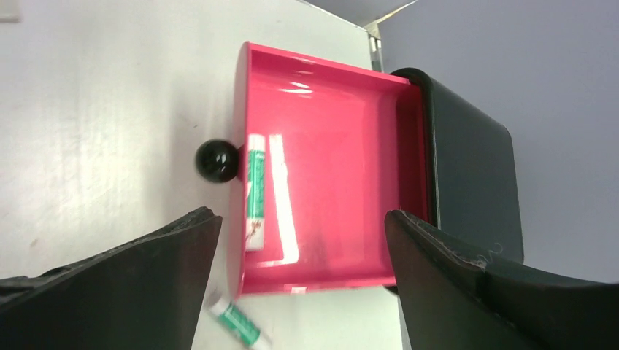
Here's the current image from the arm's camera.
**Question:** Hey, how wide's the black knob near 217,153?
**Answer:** approximately 27 millimetres

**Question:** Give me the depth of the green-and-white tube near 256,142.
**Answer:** approximately 225 millimetres

